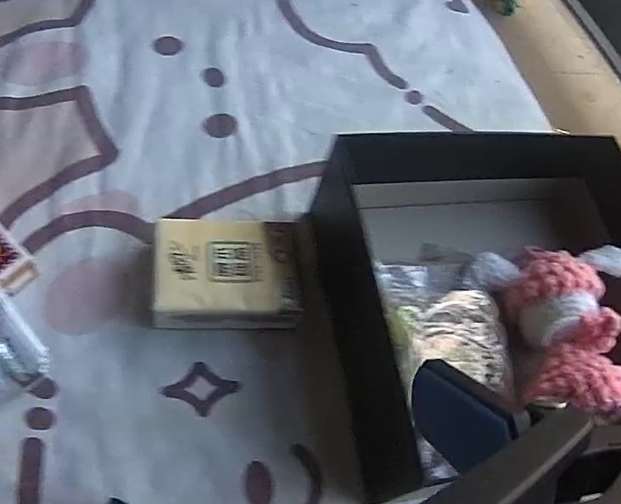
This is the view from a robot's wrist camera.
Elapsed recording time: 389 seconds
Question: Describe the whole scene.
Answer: A pale patterned cloth is spread out, with a small cream-coloured packet with dark printing lying on it. To the right is an open black box holding a pink and white crocheted toy and something in clear plastic wrapping. Part of a gripper reaches in from the lower right.

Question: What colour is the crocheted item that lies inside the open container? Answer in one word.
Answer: Pink

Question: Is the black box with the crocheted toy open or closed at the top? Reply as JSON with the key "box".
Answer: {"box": "open"}

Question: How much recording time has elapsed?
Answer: 389 seconds

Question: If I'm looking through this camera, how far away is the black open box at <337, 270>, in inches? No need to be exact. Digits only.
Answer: 13

